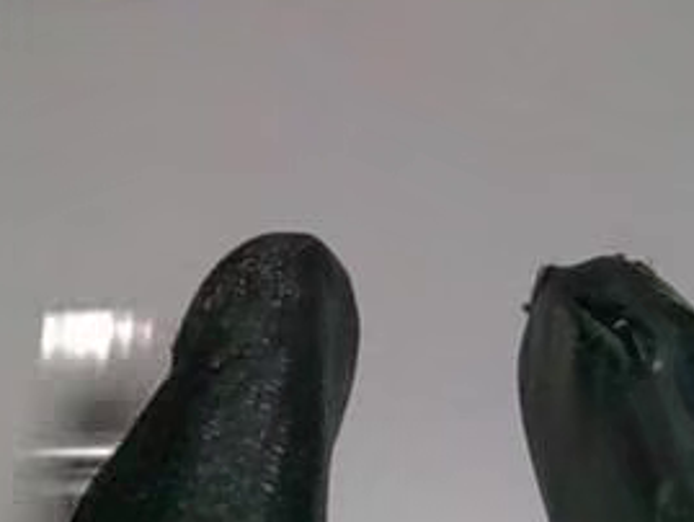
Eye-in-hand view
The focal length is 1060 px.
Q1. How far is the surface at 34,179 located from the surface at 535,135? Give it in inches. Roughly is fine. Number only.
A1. 8

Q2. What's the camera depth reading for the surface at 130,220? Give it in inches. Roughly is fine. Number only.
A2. 15

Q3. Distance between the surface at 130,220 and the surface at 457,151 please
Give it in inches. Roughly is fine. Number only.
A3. 5

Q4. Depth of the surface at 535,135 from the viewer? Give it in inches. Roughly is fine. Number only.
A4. 17

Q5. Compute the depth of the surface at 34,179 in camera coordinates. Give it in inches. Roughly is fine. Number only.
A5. 17

